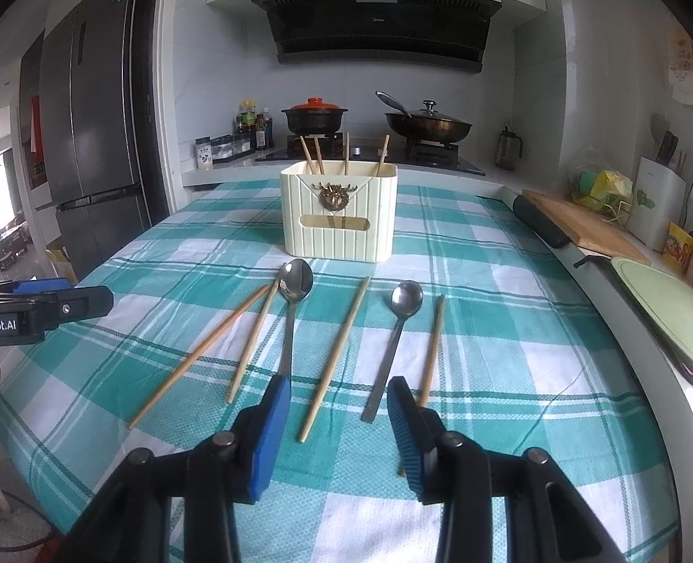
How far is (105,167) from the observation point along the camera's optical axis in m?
0.81

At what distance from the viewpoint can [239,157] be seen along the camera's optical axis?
1.03m

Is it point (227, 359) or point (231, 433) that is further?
point (227, 359)

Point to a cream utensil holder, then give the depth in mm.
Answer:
(340,218), 395 mm

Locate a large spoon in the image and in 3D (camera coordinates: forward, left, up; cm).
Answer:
[295,280], at (35.3, 6.2, 0.2)

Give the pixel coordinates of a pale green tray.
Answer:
(676, 313)

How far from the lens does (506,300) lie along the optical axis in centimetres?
35.1

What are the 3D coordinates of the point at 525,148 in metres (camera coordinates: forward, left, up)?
(0.966, -0.740, 0.564)

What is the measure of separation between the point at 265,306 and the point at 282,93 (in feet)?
4.25

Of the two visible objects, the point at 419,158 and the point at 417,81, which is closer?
the point at 419,158

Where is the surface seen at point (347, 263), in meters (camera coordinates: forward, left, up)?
(0.424, -0.002, 0.027)

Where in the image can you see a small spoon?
[406,297]

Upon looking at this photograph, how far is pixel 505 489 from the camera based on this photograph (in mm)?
56

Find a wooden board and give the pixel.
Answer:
(586, 227)

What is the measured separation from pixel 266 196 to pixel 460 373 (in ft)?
2.12

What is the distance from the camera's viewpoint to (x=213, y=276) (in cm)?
39.1

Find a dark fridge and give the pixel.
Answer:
[89,132]

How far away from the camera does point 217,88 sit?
94.1cm

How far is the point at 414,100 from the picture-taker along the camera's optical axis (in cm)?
112.9

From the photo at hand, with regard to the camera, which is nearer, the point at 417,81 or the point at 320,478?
the point at 320,478

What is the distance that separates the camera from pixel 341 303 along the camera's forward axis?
1.114ft

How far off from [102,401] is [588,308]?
62.8cm

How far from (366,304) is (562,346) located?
247mm
